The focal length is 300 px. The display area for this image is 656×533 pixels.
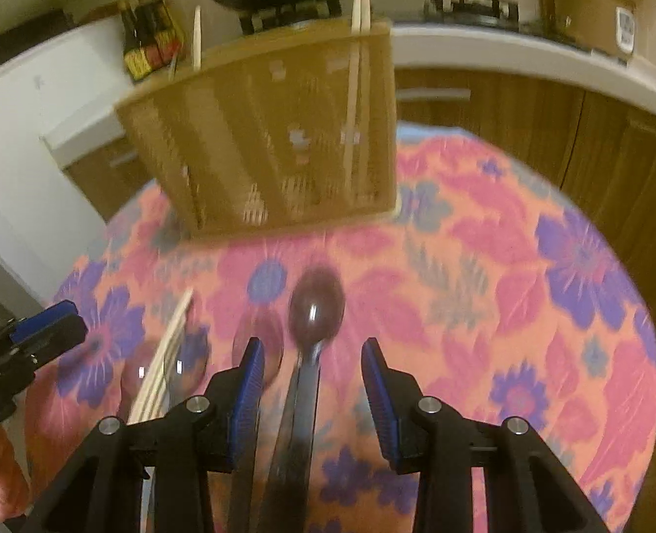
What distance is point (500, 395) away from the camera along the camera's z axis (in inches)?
5.51

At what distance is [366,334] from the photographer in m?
0.179

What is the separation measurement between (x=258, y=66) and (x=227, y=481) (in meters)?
0.233

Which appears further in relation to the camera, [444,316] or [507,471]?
[444,316]

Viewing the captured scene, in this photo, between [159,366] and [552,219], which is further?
[552,219]

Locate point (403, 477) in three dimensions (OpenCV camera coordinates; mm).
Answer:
(41, 108, 124)

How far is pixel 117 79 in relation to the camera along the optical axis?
1.821 feet

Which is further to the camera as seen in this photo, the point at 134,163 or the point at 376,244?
the point at 134,163

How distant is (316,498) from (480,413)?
0.100 meters

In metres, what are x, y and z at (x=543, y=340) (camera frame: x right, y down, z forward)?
(0.138, 0.046, 0.152)

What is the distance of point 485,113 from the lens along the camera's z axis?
0.371 m

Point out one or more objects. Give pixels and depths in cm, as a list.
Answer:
- dark spoon (310, 349): 17.5 cm

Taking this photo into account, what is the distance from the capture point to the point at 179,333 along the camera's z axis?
198mm

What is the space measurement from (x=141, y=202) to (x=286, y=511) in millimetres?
369

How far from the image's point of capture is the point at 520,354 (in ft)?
0.495

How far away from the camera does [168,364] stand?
0.598ft

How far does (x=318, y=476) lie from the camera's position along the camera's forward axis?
5.16 inches

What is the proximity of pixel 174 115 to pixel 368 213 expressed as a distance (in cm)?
15.8
